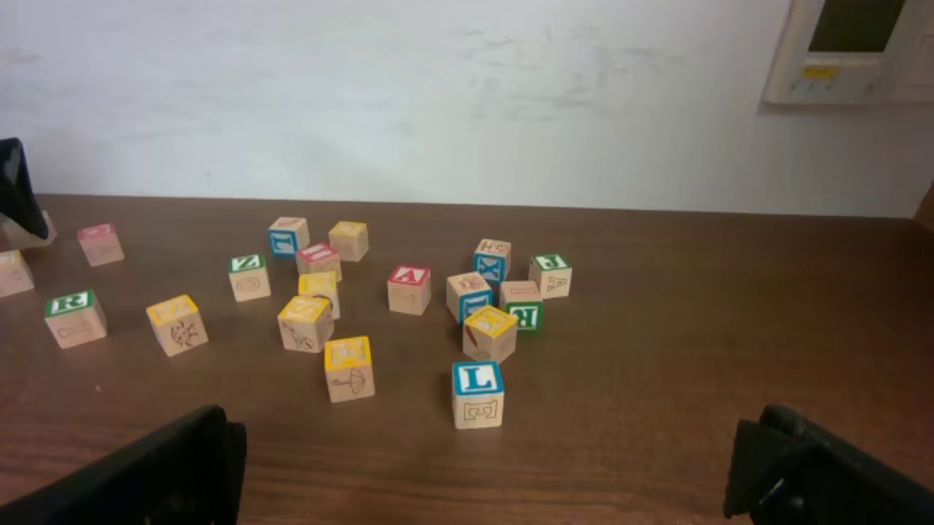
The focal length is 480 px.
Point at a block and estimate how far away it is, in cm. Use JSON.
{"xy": [412, 286], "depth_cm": 40.9}
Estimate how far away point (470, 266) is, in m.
0.499
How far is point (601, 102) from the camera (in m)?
0.581
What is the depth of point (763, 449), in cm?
8.5
